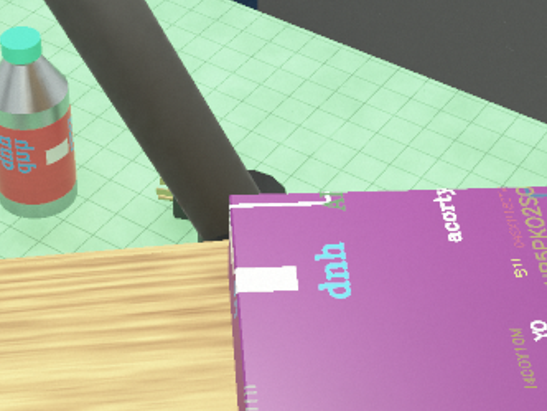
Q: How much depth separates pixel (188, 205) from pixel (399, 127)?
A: 41.6 cm
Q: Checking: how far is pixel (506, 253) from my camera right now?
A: 52.1 cm
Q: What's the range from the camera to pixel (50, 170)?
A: 106.3 cm
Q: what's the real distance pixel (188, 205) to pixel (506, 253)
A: 28.7 cm
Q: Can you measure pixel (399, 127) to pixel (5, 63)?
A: 35.4 cm
